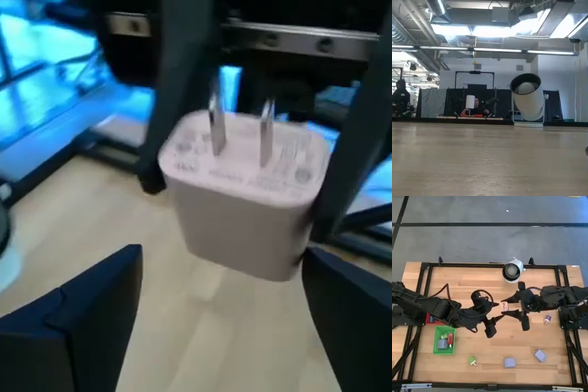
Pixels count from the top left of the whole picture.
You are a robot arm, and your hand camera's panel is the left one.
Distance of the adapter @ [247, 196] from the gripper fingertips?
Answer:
~3.0 cm.
